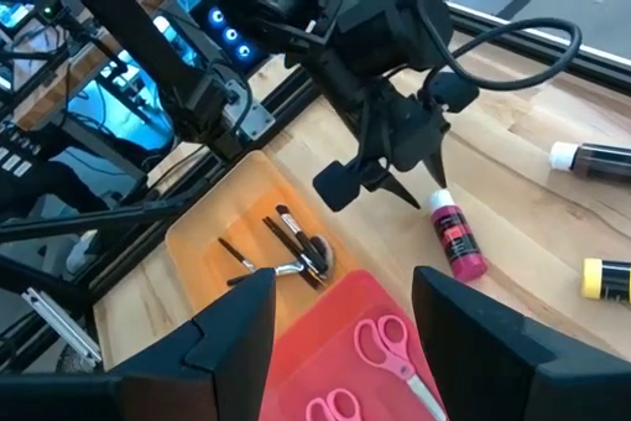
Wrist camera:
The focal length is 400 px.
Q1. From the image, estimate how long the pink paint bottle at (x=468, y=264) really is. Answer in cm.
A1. 10.2 centimeters

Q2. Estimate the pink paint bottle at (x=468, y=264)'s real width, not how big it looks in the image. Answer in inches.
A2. 1.2 inches

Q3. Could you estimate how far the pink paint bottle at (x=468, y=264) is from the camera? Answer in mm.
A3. 386 millimeters

